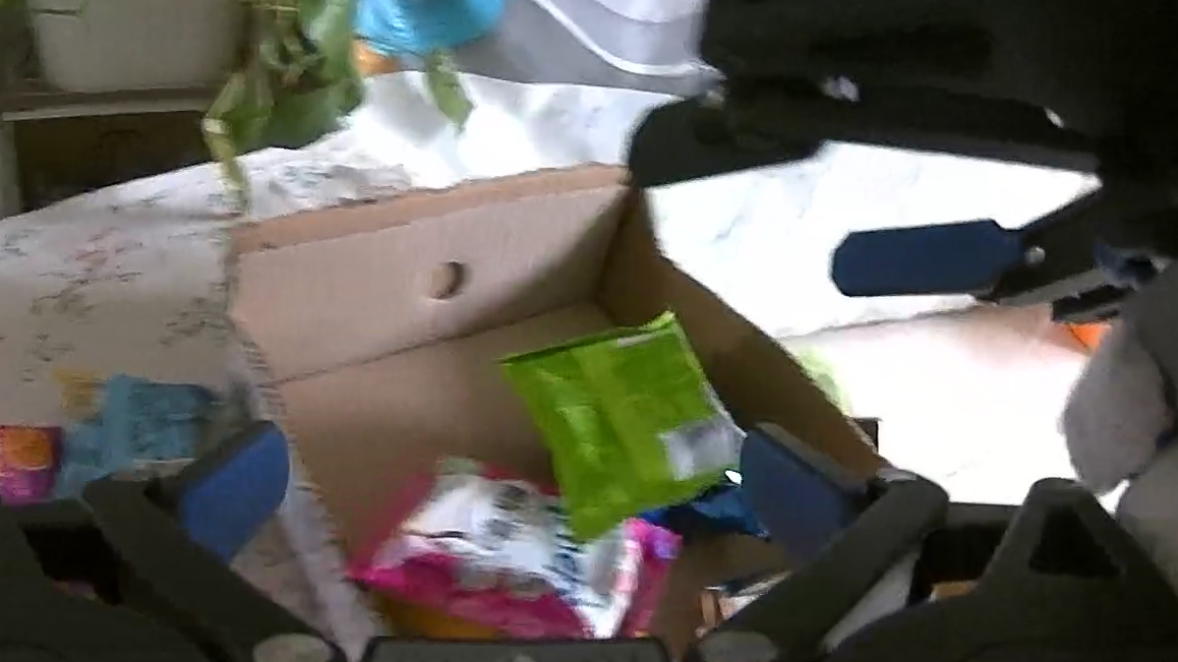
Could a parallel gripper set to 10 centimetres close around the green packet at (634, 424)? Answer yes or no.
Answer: Yes
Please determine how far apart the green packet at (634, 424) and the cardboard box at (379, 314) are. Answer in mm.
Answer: Approx. 119 millimetres
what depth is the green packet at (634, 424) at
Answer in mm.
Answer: Approx. 236 millimetres
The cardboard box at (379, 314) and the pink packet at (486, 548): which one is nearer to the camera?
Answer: The pink packet
